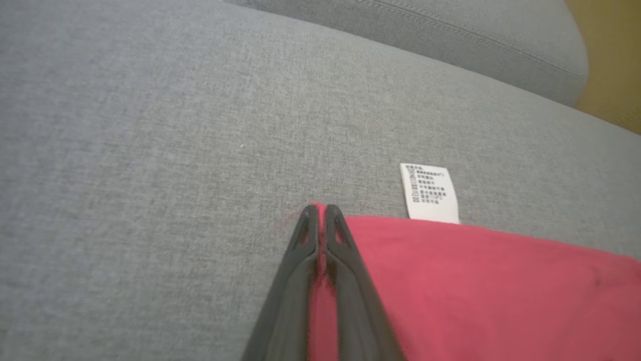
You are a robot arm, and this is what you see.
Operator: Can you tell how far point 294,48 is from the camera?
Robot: approx. 14.4 centimetres
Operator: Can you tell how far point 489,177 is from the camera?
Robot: approx. 13.8 centimetres
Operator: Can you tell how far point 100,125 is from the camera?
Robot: approx. 9.6 centimetres
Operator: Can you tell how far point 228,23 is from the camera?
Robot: approx. 14.1 centimetres
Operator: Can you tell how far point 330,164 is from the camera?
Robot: approx. 11.6 centimetres
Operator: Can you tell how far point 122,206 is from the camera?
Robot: approx. 8.6 centimetres
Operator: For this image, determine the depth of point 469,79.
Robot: approx. 17.5 centimetres
